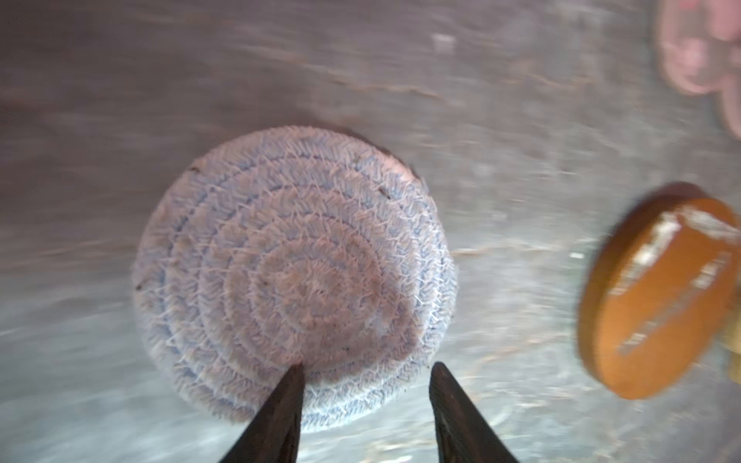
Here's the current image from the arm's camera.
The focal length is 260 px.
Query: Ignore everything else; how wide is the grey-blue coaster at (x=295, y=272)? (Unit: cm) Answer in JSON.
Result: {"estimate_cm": 10.4}
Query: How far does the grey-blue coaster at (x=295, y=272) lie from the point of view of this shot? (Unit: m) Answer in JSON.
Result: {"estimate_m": 0.087}
